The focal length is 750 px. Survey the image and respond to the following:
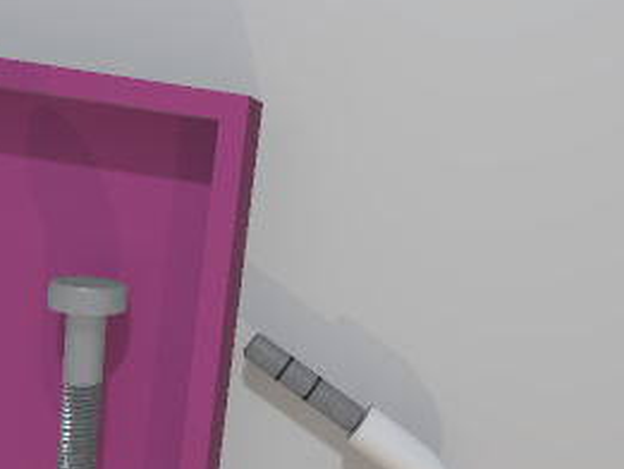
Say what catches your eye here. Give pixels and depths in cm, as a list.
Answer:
- bolt (82, 369): 16.1 cm
- plug (362, 424): 15.9 cm

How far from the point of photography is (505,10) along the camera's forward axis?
15.9cm

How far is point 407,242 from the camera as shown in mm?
165

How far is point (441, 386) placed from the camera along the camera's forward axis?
0.546 ft

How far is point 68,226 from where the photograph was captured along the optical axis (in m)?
0.170

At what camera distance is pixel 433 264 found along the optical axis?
165mm
